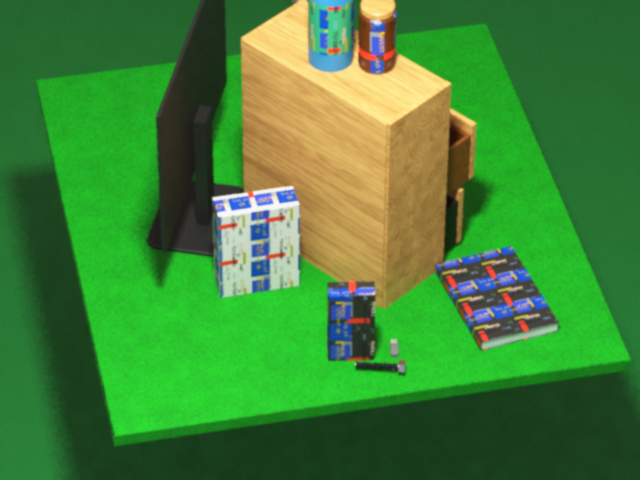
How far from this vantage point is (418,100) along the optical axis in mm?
5208

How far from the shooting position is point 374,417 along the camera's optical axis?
612.0 centimetres

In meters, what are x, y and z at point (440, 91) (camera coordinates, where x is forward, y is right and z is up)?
(5.232, 0.230, 0.283)

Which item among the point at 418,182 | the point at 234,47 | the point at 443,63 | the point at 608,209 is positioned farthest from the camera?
the point at 234,47

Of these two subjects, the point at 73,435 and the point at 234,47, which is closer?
the point at 73,435

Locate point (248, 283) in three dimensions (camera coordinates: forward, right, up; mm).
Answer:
(5477, -143, -87)

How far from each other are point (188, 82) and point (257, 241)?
0.34m

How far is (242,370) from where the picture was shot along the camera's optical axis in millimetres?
5329

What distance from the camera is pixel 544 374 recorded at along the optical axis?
533.3 centimetres

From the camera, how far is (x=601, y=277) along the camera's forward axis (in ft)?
21.23

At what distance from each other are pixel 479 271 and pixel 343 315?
0.38m

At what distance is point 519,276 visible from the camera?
5502 millimetres

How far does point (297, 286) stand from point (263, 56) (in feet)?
1.61

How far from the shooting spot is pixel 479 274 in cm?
550.6

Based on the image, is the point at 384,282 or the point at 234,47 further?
the point at 234,47

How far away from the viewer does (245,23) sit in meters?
7.21

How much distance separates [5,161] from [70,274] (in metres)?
0.46

